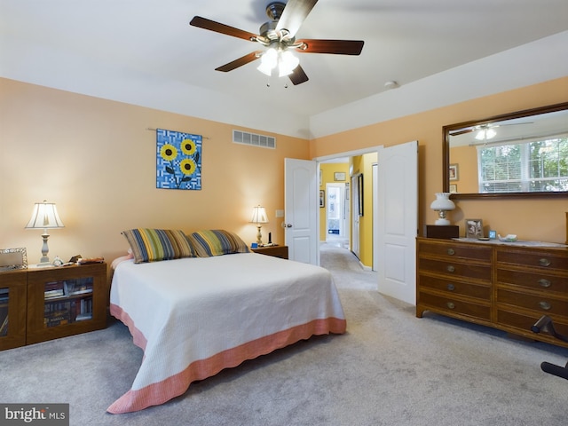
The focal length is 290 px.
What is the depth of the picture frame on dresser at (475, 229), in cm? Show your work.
Edge pixels: (474, 218), (474, 238)
Real size ≈ 21.2 cm
Apparent size = 238 - 218 = 20 px
Distance from the camera = focal length * real size / apparent size = 290 * 21.2 / 20 = 307.4 cm
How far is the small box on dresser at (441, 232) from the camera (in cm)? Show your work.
Edge pixels: (423, 232), (459, 232)
Real size ≈ 38.9 cm
Apparent size = 459 - 423 = 36 px
Distance from the camera = focal length * real size / apparent size = 290 * 38.9 / 36 = 313.4 cm
